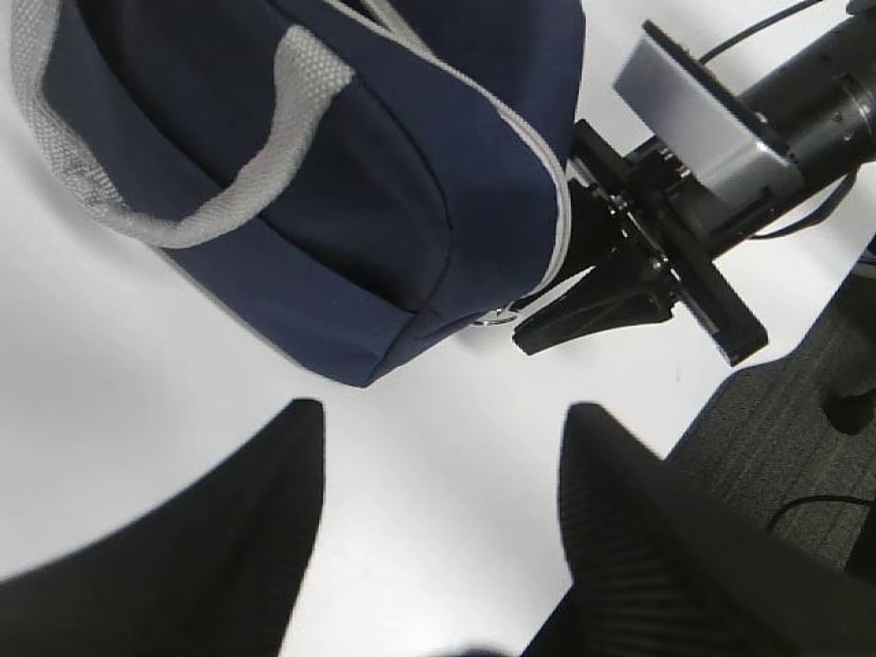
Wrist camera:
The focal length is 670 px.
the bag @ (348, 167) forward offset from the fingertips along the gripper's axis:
10 cm.
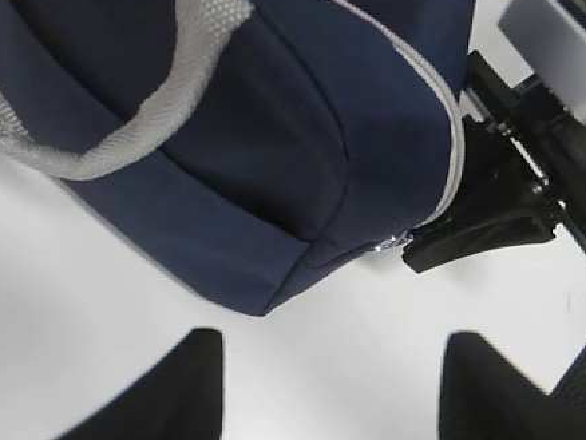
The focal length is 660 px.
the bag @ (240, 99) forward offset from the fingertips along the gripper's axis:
10 cm.
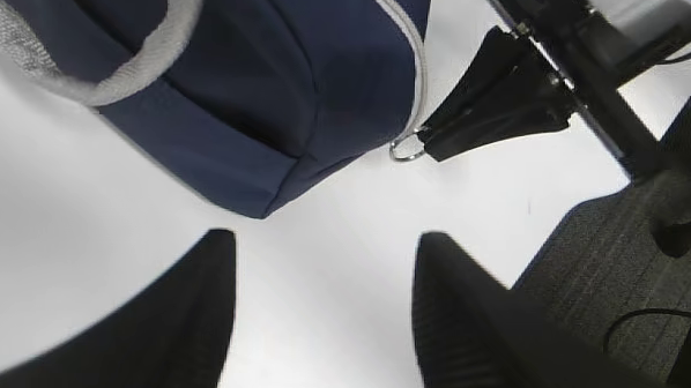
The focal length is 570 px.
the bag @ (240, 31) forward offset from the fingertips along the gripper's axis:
9 cm.
